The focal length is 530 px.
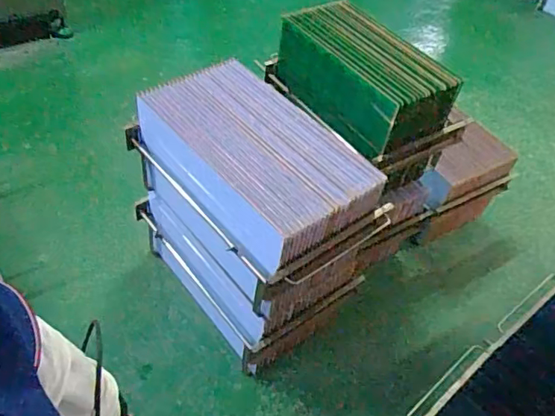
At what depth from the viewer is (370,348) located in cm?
190.3

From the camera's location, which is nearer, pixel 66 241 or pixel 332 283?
pixel 332 283

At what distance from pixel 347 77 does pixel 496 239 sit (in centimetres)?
103.2

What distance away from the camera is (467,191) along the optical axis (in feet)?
6.648

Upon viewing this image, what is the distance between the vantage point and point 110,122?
2677 millimetres

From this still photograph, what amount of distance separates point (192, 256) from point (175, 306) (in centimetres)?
20.2

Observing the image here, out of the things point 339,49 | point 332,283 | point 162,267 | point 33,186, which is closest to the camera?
point 332,283

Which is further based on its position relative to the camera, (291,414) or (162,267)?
(162,267)

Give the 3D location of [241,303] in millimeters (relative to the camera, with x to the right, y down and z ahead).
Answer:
(-118, 310, 1737)

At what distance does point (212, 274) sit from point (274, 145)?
21.94 inches

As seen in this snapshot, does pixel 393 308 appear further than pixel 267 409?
Yes

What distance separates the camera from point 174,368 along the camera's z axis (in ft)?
5.598

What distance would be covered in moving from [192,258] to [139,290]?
0.253 meters

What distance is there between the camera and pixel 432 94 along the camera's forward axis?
5.182 feet

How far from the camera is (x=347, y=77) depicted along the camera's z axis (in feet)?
5.713

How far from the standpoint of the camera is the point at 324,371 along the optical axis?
1.779 meters

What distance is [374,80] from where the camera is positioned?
1683 mm

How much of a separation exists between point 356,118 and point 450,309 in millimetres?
836

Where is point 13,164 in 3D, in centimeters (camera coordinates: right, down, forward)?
(-113.9, -18.9, 225.3)

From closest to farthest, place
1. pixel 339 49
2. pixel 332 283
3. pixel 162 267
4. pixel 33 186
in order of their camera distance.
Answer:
pixel 332 283 < pixel 339 49 < pixel 162 267 < pixel 33 186

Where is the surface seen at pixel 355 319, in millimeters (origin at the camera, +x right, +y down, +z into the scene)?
(289, 415, 2002)

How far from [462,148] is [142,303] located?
1.290m

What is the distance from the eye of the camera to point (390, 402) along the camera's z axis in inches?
67.17
